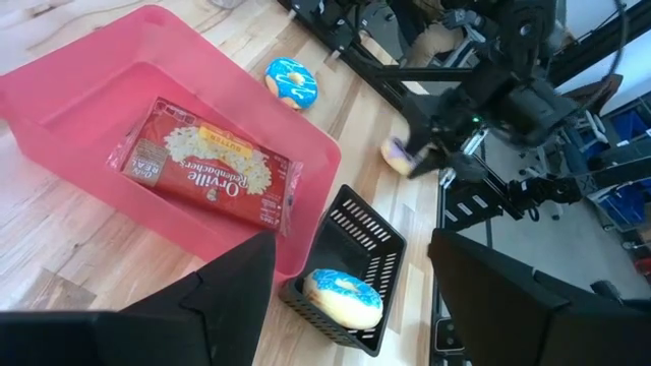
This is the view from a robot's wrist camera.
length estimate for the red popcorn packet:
17.6 cm.
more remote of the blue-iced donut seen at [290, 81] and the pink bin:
The blue-iced donut.
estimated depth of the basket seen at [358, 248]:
43.7 cm.
